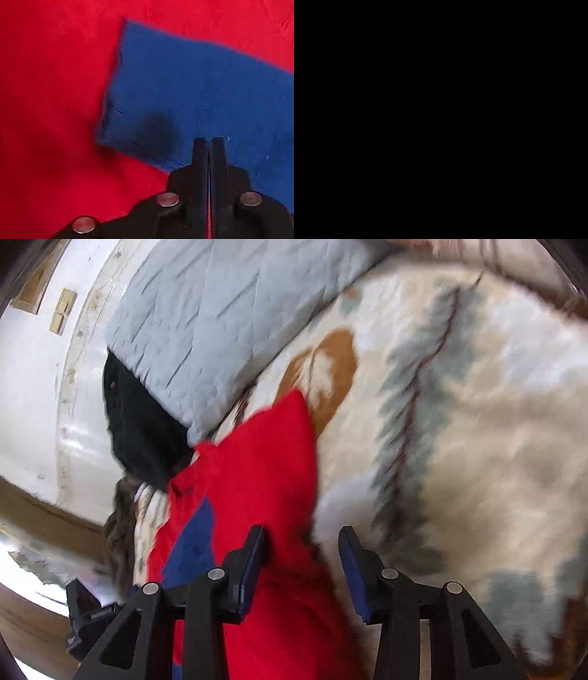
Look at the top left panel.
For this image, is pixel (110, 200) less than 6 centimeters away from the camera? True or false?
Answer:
false
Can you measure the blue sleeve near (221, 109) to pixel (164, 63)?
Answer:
4.6 centimeters
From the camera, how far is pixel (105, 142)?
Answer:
13.8 centimeters
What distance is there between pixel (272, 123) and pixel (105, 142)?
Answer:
11.4 centimeters
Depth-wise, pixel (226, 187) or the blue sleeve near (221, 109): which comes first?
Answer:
pixel (226, 187)
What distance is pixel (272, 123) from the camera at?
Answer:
17.5 centimeters
